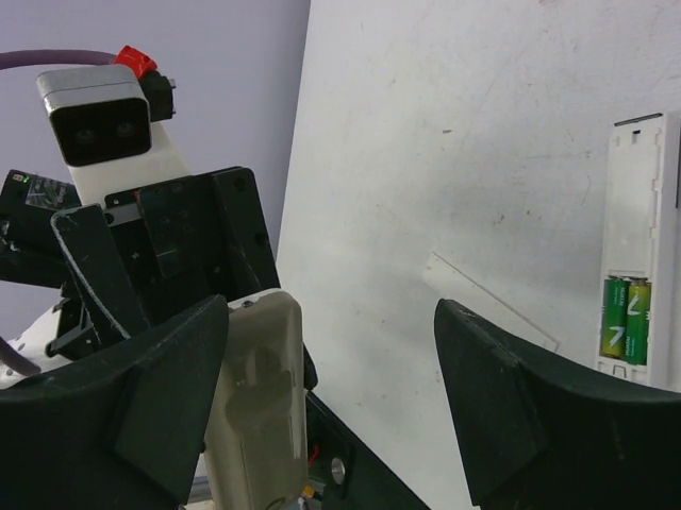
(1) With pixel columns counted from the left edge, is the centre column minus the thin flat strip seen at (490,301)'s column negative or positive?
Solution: negative
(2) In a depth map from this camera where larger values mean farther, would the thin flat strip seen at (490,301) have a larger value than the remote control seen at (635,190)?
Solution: yes
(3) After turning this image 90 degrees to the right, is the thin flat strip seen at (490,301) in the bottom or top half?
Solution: bottom
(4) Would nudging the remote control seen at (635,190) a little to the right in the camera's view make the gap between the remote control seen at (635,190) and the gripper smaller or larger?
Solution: larger
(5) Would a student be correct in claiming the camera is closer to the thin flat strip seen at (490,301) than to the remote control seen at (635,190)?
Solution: no
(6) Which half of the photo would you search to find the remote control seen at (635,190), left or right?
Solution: right
